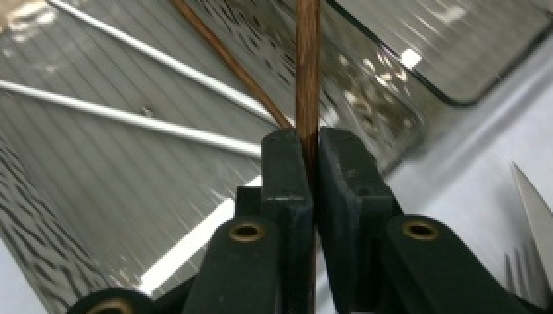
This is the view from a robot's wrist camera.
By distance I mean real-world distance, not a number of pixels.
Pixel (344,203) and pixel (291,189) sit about 0.010 m from each other.
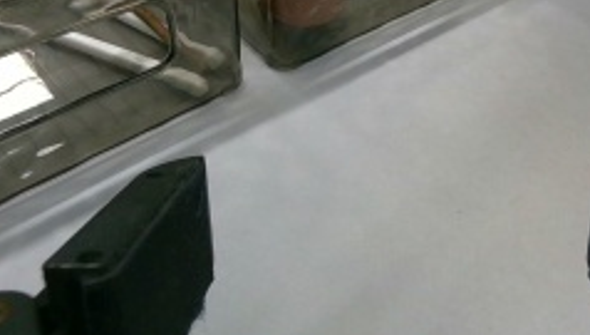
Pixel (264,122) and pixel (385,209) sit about 0.069 m from each other.
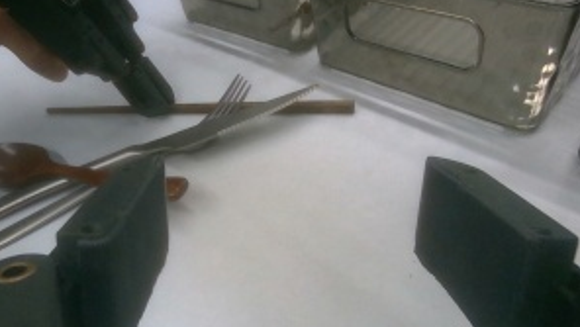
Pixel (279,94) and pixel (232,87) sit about 0.034 m from each other.
